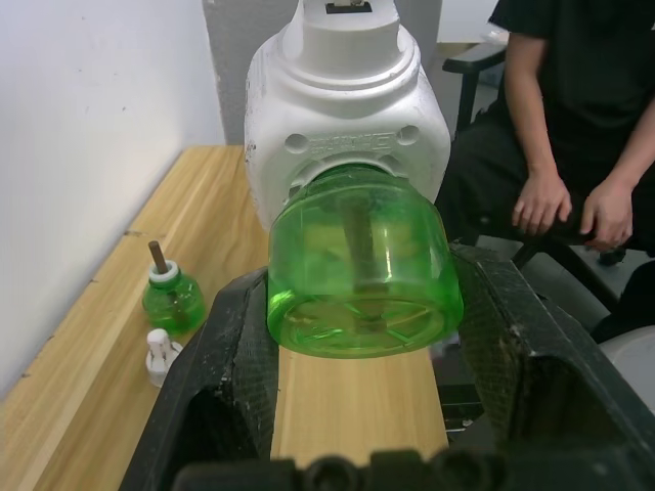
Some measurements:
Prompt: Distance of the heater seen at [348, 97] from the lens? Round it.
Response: Approximately 9 centimeters.

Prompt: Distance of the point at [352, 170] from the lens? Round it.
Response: Approximately 10 centimeters.

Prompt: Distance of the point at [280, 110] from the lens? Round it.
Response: Approximately 9 centimeters.

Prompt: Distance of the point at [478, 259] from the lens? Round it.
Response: Approximately 8 centimeters.

